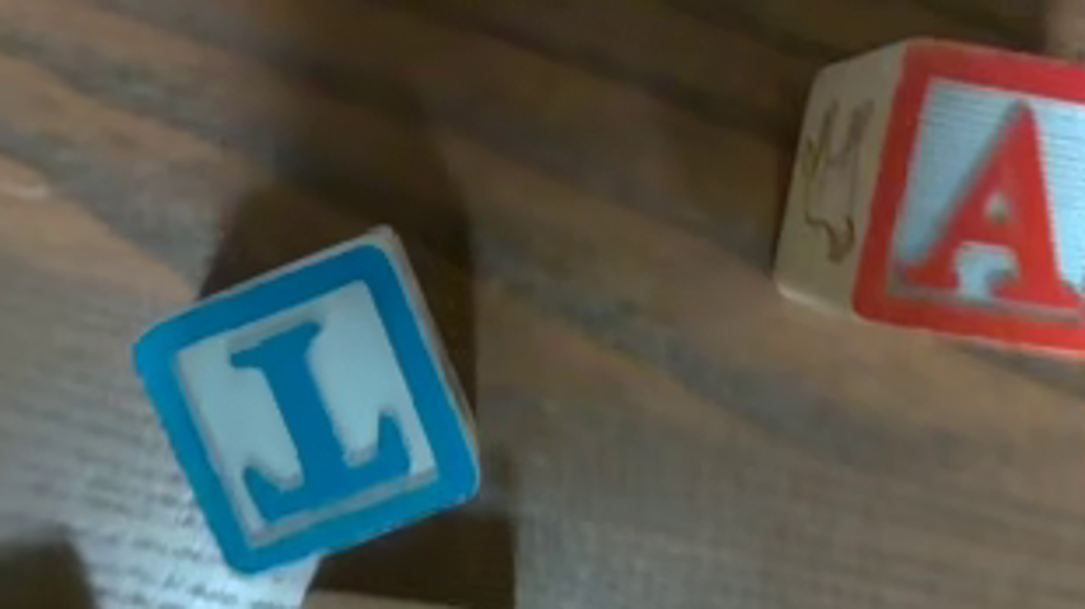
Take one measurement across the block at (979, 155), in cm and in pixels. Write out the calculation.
Physical size ≈ 3.0 cm
Endpoints: (947, 335), (999, 49)
Apparent size = √((999 - 947)² + (335 - 49)²) = 291 px
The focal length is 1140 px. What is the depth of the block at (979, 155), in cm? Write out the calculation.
Distance = focal length × physical size / apparent size = 1140 × 3.0 / 291 = 11.8 cm
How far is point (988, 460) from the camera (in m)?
0.156
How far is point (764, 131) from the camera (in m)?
0.147
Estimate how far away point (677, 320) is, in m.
0.152
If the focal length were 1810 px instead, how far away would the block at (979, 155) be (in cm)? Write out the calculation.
Distance = focal length × physical size / apparent size = 1810 × 3.0 / 291 = 18.7 cm
